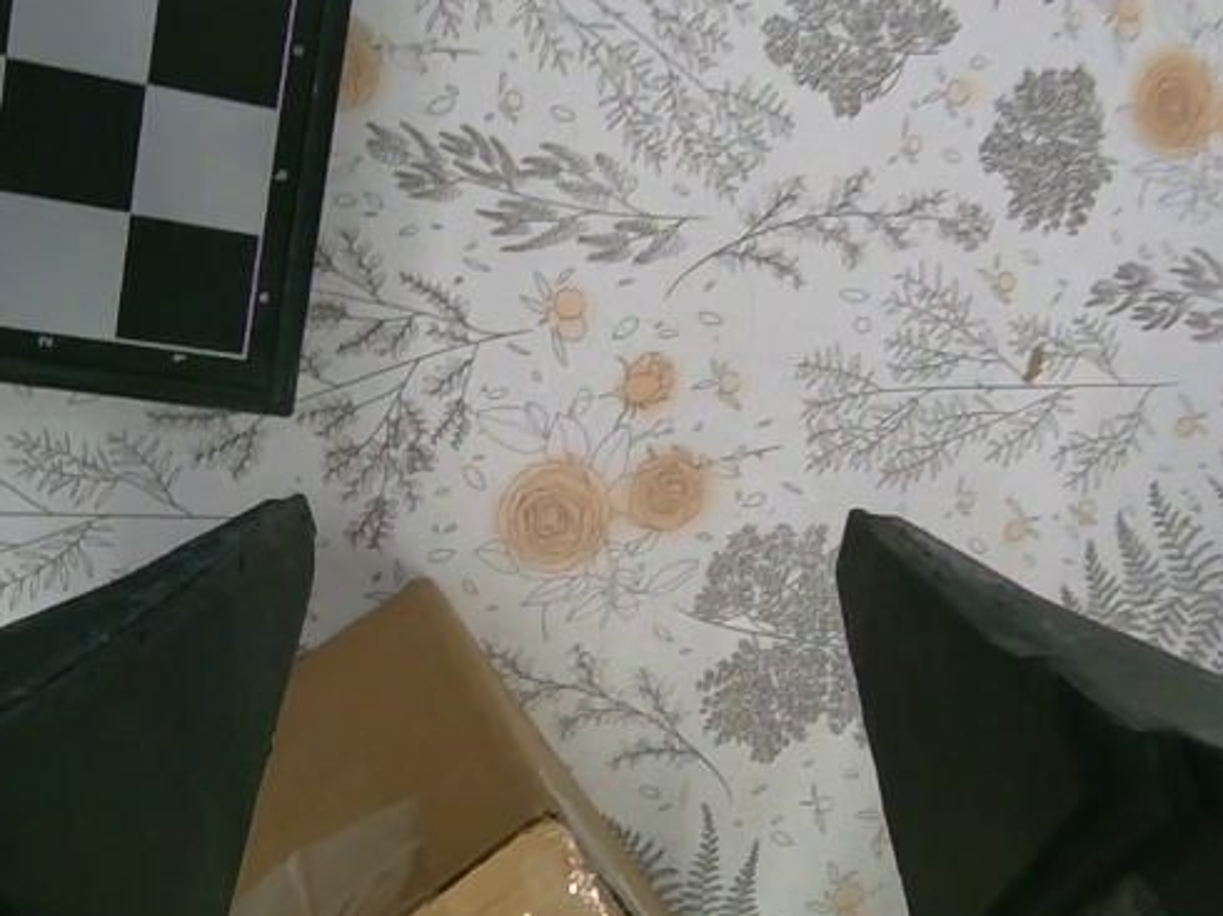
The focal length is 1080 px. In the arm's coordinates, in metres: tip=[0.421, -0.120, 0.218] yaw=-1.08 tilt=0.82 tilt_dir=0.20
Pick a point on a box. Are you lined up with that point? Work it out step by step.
Box: at (443, 877)
Going straight down, the gripper lands at: (387, 403)
Gap right in the image ~ -0.009 m, after correcting for the viewing angle (in raw pixels, the point is right of the landing spot)
Gap up in the image ~ -0.074 m
Image right, in the arm's axes = (cos(yaw), sin(yaw)) = (cos(-1.08), sin(-1.08)) = (0.471, -0.882)
Image up, in the arm's axes = (-sin(yaw), cos(yaw)) = (0.882, 0.471)
Move = gap right * image right + gap up * image up = -0.009 * (0.471, -0.882) + (-0.074) * (0.882, 0.471) = (-0.070, -0.027) m
Goal = tip + move = (0.421, -0.120) + (-0.070, -0.027) = (0.351, -0.147) m
Length of the move = sqrt((-0.070)**2 + (-0.027)**2) = 0.075 m
Lined up (within 0.02 m)? 0.075 >= 0.02, so no
